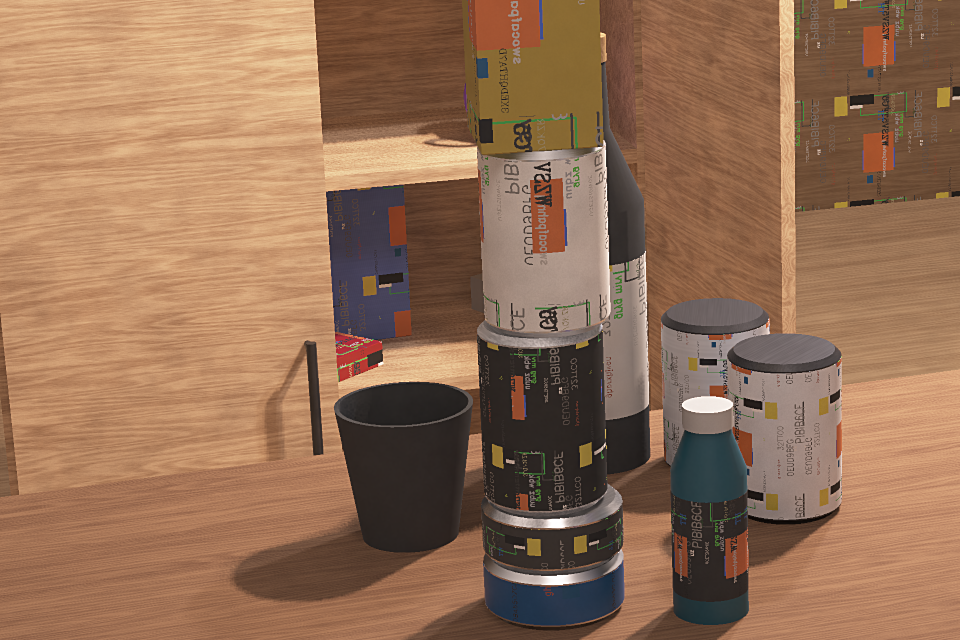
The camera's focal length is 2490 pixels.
How far is the cup seen at 406,461 from me, looking through this camera? Round it.
=> ~1.6 m
Has the can seen at 542,421 got more than 0.7 m of space between it and the camera?
=> Yes
How far is the surface at 466,134 from where the picture was taken? Round it.
=> ~2.7 m
Relative to the surface at 774,317, how far back does the surface at 828,295 sit? Round it.
=> ~2.2 m
